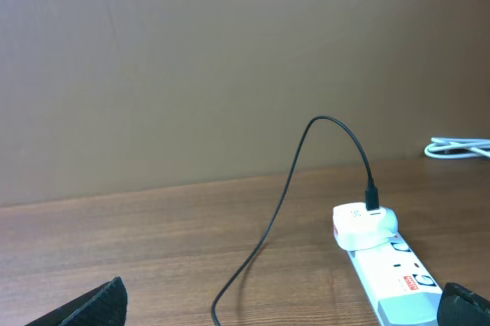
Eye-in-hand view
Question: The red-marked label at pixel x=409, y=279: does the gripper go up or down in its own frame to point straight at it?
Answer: down

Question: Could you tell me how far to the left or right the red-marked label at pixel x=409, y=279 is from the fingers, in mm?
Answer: right: 121 mm

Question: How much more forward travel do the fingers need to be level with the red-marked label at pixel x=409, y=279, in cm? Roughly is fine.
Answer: 17 cm

